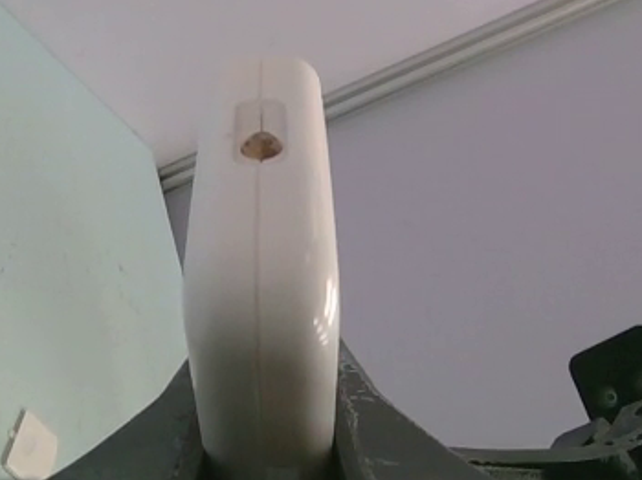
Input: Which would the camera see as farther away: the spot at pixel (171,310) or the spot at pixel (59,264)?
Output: the spot at pixel (171,310)
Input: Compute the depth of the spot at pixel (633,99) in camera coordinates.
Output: 877 millimetres
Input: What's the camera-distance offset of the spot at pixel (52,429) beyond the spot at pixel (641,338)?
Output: 208 millimetres
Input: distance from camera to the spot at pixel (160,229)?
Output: 867 millimetres
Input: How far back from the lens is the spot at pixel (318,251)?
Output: 80 millimetres
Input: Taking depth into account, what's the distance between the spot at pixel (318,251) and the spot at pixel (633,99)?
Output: 898 millimetres
